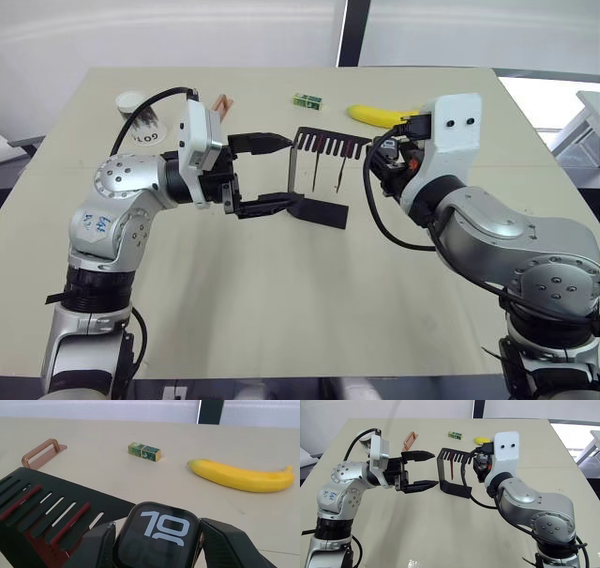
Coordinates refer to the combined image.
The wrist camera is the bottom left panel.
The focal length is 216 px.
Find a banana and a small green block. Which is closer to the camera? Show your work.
Banana: at (242, 476), depth: about 37.4 cm
Small green block: at (144, 451), depth: about 46.6 cm
Comparison: 37.4 < 46.6
Closer: banana
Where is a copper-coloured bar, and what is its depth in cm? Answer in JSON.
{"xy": [42, 452], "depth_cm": 51.1}
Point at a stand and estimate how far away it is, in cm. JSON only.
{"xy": [30, 518], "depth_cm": 13.1}
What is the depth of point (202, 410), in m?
0.71
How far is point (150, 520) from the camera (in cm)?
10.2
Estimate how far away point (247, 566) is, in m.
0.06
